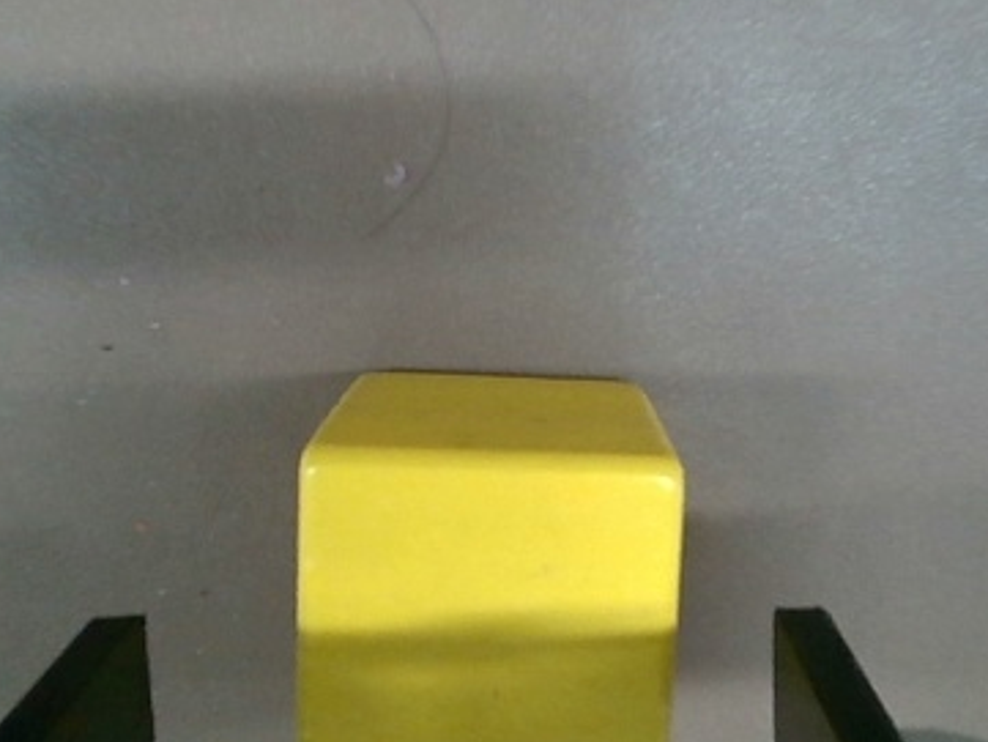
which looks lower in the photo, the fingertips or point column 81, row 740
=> Point column 81, row 740.
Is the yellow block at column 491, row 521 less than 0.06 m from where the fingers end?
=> Yep.
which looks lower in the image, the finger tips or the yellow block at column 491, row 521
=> The finger tips.
